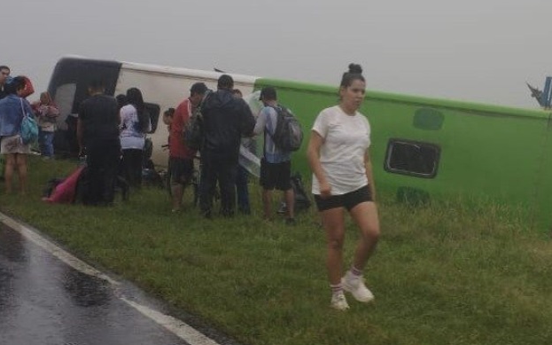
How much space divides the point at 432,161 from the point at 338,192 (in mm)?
6986

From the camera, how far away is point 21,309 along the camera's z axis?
5.93 metres

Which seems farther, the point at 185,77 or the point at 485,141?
the point at 185,77

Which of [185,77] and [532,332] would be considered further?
[185,77]

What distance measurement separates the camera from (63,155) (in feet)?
57.2

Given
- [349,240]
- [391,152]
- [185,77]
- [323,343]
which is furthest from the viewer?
[185,77]

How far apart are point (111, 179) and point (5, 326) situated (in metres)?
5.65

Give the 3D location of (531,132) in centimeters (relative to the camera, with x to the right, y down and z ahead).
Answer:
(387, -60, 1216)

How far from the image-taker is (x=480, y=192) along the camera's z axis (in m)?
12.4

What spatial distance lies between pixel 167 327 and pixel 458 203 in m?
7.61

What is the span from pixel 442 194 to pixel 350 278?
6582 mm

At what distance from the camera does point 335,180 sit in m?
6.16

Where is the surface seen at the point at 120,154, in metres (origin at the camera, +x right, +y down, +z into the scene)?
(-2.18, -0.25, 11.22)

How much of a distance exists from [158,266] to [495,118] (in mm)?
7059

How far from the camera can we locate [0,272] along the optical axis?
7.07 meters

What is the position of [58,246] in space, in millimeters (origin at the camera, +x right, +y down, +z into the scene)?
(-2234, 763, 8221)

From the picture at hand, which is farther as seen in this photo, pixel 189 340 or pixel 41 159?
pixel 41 159

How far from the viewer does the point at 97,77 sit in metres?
16.8

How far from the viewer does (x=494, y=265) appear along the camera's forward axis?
8.34 m

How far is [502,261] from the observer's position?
8.52 metres

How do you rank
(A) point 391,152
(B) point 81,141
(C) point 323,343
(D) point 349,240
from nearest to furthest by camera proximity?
(C) point 323,343 → (D) point 349,240 → (B) point 81,141 → (A) point 391,152

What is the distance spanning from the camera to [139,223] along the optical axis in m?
9.71

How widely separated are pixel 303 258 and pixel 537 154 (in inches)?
219
